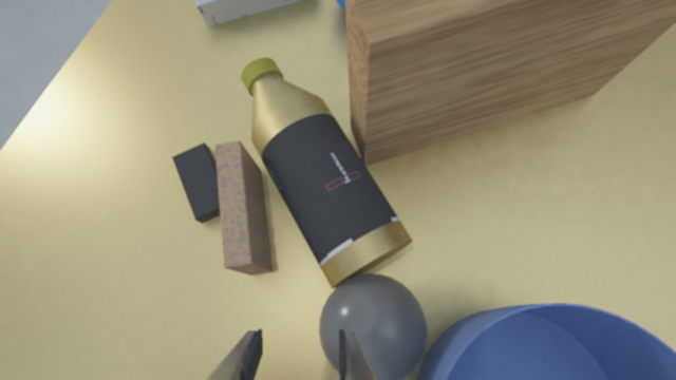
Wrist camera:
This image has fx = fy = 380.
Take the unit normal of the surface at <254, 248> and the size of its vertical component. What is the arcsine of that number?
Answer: ~1 degree.
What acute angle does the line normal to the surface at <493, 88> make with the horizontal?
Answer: ~0 degrees.
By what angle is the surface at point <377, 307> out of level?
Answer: ~23 degrees.
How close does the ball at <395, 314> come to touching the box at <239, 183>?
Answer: ~1.9 inches.
